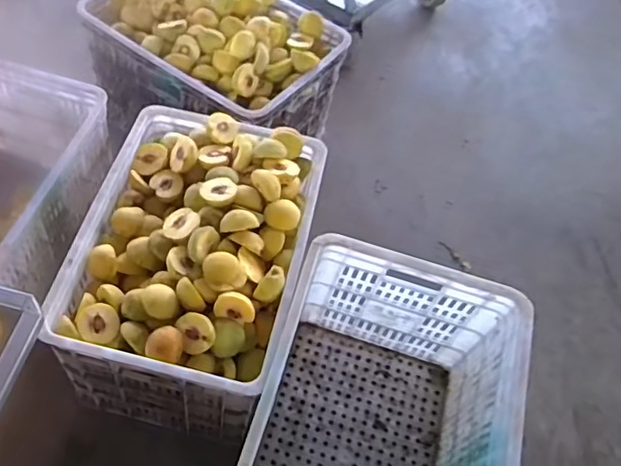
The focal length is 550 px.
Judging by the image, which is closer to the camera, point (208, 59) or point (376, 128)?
point (208, 59)

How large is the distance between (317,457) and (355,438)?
0.267ft

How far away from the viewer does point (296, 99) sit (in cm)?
117.0

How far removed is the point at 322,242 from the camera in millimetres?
902

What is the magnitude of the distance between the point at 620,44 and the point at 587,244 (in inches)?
29.09

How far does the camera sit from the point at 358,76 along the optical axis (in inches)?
63.40

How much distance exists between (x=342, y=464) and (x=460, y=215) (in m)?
0.706

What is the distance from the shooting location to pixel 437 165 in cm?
146.4

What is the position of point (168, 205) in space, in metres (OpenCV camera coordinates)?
(-0.258, -0.045, 0.972)

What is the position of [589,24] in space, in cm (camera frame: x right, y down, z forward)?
(77.3, -57.0, 186.3)

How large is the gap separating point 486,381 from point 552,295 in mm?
452

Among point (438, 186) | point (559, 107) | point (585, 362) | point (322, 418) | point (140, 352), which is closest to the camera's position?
point (140, 352)

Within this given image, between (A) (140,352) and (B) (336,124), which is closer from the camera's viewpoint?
(A) (140,352)

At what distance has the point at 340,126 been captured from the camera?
148.7 centimetres

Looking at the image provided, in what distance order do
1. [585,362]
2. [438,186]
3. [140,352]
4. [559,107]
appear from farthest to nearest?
[559,107]
[438,186]
[585,362]
[140,352]

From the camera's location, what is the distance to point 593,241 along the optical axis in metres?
1.369

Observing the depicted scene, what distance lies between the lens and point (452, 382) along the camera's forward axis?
1054mm

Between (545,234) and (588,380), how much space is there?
1.278 ft

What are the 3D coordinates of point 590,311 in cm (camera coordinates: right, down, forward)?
(57.3, 17.8, 125.6)

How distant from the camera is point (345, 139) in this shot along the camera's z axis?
145.8cm

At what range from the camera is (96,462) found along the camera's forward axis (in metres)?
0.881

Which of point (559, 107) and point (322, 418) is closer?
point (322, 418)

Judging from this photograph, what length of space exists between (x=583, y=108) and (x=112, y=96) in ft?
3.918
